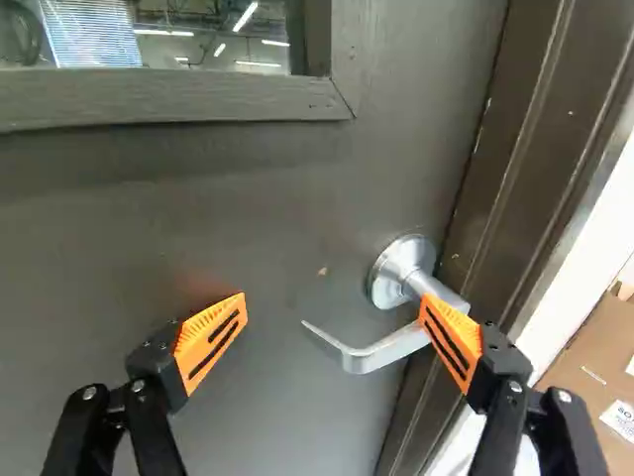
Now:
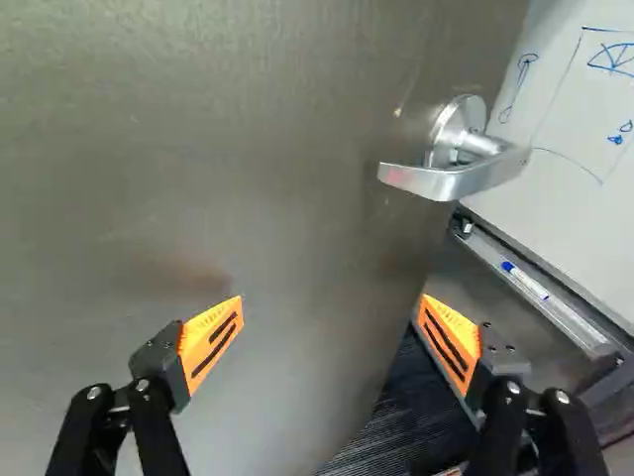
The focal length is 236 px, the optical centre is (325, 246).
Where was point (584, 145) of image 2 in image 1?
hidden
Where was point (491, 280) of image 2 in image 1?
hidden
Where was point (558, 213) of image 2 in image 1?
hidden
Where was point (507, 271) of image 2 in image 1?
hidden
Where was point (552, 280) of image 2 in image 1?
hidden
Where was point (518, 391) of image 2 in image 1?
on the gripper
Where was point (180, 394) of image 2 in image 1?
on the gripper
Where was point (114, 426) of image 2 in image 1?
on the gripper
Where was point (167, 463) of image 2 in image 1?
on the gripper
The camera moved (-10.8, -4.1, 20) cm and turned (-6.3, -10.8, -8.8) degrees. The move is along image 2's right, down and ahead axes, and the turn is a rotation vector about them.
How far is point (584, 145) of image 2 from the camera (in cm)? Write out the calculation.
Match in image 1: hidden, so can't triangulate
Estimated depth ~ 44.4 cm
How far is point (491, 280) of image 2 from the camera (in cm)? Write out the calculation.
Match in image 1: hidden, so can't triangulate
Estimated depth ~ 80.4 cm
